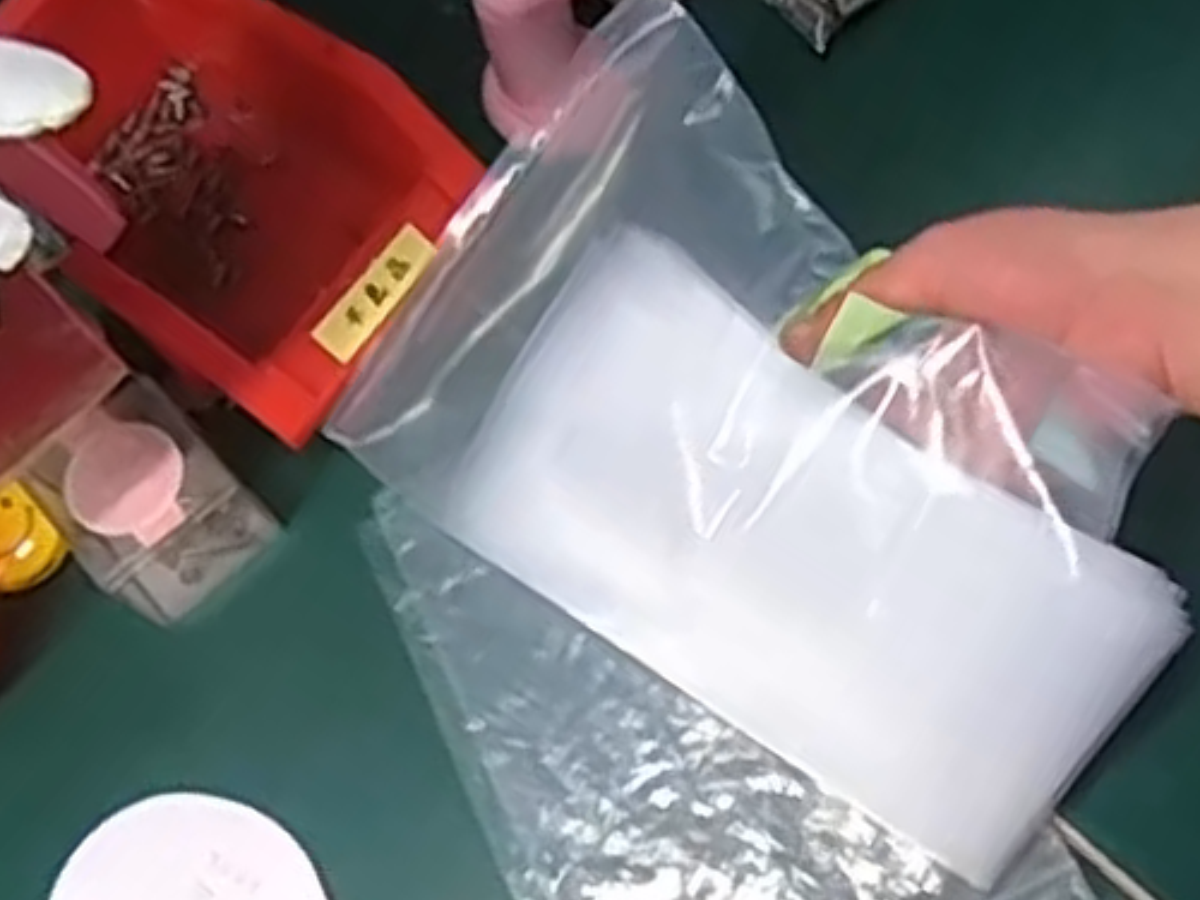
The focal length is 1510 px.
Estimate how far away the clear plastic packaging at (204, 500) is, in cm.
53.5
